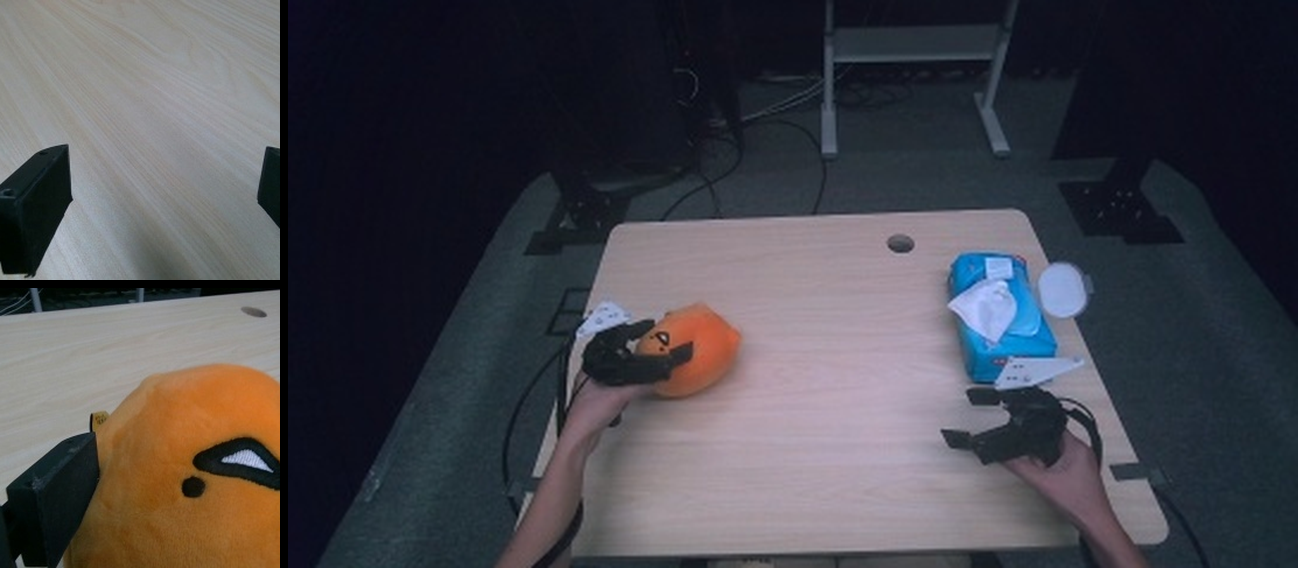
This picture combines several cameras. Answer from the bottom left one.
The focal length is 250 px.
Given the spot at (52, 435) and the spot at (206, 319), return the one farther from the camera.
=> The spot at (206, 319)
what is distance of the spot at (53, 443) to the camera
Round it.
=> Roughly 20 centimeters
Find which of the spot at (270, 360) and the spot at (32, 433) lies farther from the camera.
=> The spot at (270, 360)
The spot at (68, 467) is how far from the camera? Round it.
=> Roughly 7 centimeters
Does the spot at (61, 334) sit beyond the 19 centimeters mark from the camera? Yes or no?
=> Yes
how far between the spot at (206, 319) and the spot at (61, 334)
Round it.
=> Roughly 22 centimeters
